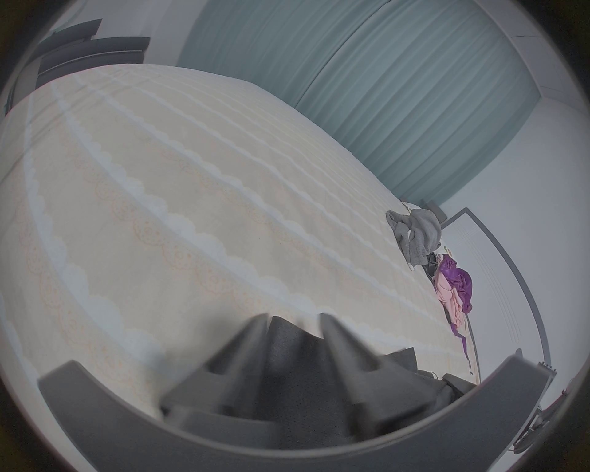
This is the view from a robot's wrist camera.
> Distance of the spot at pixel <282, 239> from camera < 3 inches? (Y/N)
N
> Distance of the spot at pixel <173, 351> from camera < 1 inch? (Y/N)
N
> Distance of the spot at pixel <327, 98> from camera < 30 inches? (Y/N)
N
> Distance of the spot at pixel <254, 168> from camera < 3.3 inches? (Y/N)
N
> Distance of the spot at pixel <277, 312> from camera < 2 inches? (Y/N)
N
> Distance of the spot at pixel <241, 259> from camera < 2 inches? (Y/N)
N
